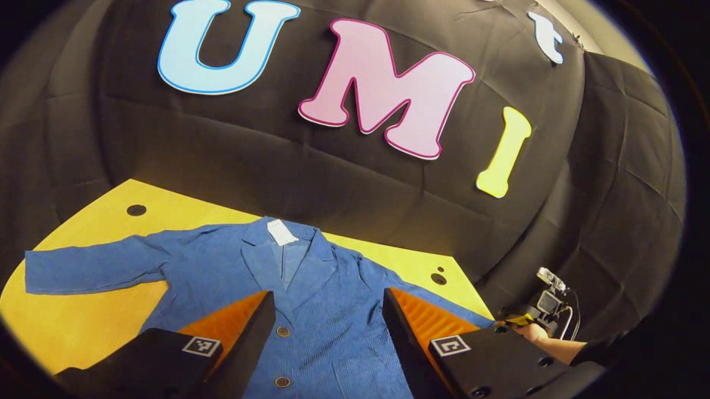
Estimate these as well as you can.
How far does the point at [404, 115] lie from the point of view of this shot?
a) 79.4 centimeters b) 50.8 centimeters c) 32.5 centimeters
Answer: b
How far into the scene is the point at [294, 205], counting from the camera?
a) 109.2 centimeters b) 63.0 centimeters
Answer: b
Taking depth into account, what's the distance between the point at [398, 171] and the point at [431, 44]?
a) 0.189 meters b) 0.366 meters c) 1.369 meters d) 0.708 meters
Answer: b
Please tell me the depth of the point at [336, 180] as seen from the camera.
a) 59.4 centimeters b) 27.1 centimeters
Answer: a
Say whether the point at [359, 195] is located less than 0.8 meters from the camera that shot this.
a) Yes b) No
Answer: a
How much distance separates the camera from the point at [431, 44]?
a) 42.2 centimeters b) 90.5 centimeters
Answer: a
